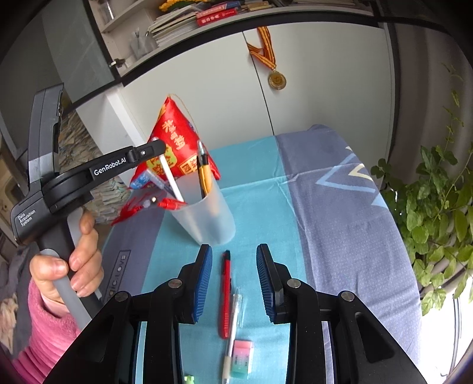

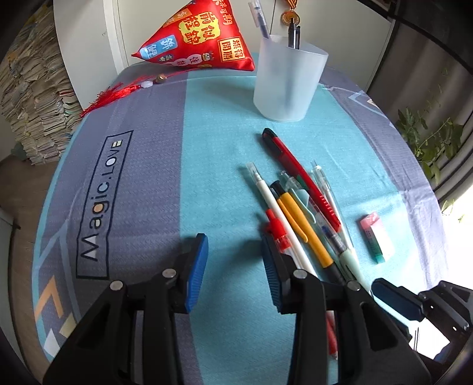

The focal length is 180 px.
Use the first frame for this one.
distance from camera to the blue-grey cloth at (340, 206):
24.3 cm.
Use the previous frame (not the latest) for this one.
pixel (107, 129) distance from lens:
60.1 cm.
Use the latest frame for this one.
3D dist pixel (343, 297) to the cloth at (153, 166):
17.4 cm.
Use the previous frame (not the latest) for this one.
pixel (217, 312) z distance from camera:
19.7 cm.
